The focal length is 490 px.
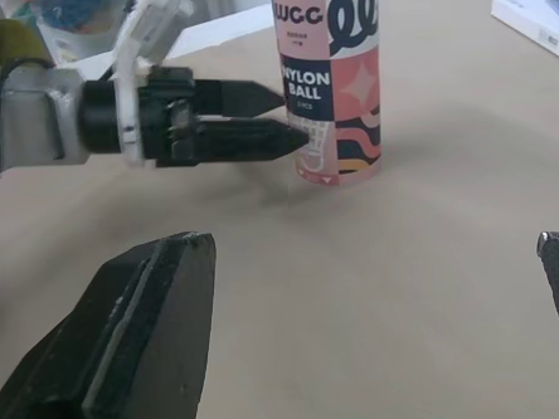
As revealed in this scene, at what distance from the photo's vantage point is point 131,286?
7.2cm

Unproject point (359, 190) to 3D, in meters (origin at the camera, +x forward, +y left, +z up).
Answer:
(0.351, -0.057, 0.014)

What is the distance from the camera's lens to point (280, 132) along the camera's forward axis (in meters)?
0.316

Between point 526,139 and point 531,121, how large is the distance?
0.030m

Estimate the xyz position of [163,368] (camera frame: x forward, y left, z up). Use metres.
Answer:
(0.069, 0.016, -0.022)

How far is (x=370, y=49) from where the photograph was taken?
308mm

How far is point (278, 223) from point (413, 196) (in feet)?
0.311

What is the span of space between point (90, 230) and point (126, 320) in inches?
12.03

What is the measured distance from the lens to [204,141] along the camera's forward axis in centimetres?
30.3

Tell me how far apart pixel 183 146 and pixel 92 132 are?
0.059 metres

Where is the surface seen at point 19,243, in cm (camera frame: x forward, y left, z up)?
(34.8, 17.3, -2.3)

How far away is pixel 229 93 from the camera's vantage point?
1.186 ft

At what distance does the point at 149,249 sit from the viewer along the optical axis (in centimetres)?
8.0

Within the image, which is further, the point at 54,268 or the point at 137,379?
the point at 54,268

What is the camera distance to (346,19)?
0.955 ft

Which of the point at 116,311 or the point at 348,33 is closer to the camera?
the point at 116,311

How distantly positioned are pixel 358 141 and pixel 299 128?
4.2 centimetres

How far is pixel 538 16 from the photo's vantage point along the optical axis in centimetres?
53.0

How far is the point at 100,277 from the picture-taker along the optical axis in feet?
0.240

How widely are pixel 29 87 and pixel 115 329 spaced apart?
0.281 metres

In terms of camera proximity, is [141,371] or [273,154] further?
[273,154]
